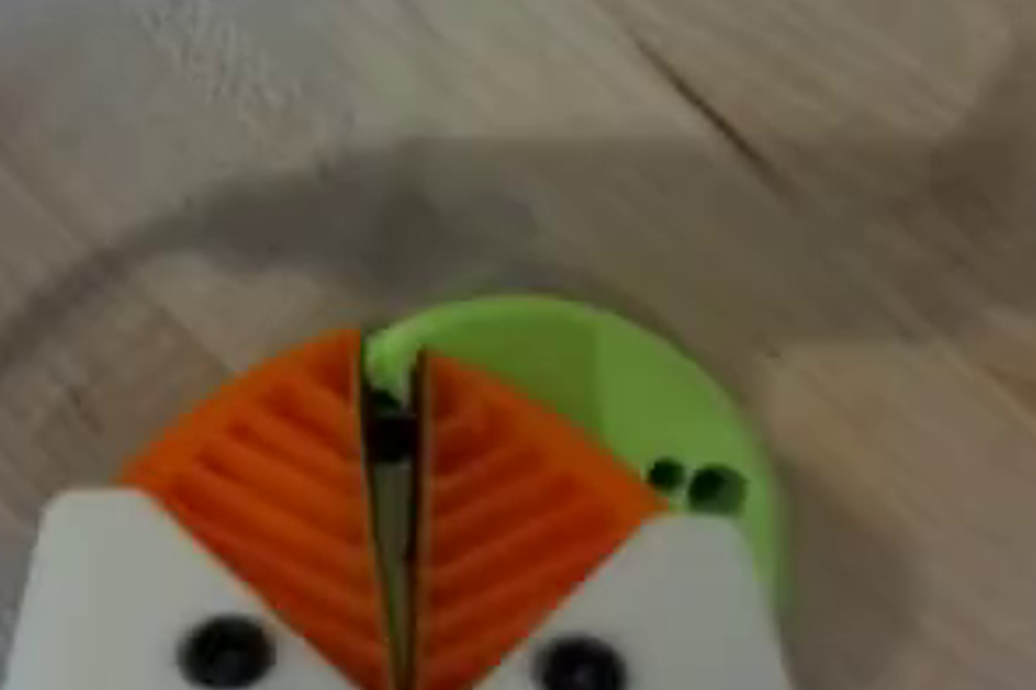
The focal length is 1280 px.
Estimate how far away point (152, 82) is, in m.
0.226
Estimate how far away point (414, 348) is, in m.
0.206
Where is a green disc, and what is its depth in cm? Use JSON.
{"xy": [645, 397], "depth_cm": 20.5}
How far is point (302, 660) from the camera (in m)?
0.145
